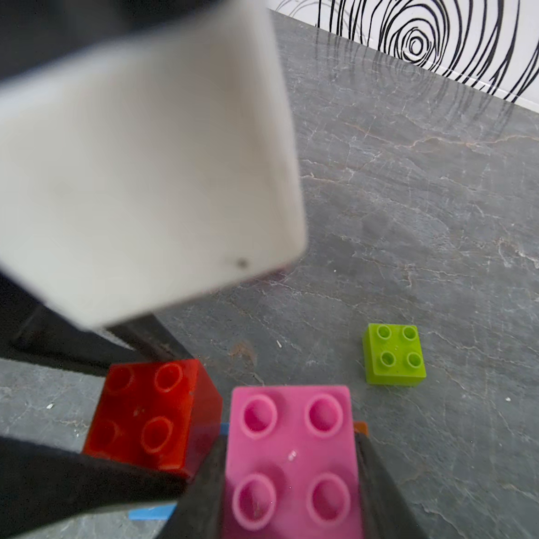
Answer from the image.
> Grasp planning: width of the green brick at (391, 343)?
3.4 centimetres or so.
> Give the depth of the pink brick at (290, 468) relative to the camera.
About 7.3 centimetres.
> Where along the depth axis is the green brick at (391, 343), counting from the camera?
Close to 19.4 centimetres.
